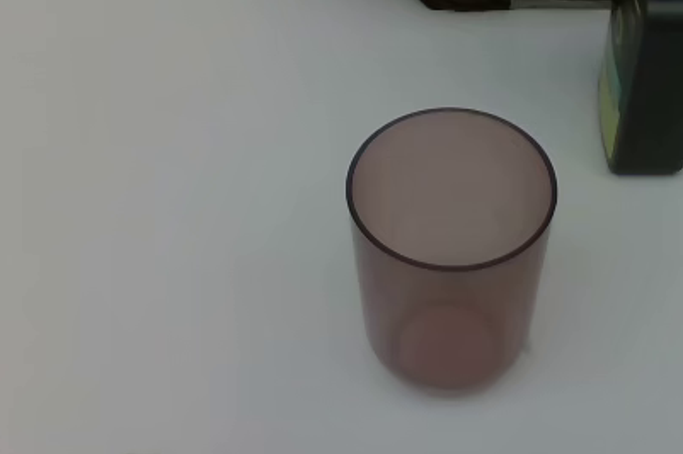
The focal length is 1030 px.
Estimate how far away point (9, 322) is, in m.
0.415
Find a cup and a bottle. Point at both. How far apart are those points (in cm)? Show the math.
Cup: pixel (450, 247), depth ≈ 41.1 cm
Bottle: pixel (668, 58), depth ≈ 40.6 cm
Gap across the image ≈ 11.3 cm
Depth gap = 41.1 - 40.6 = 0.5 cm
Straight-line distance = √(gap across the image² + depth gap²) = √(11.3² + 0.5²) = 11.3 cm
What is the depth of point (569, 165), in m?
0.482
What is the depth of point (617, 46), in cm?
43.9
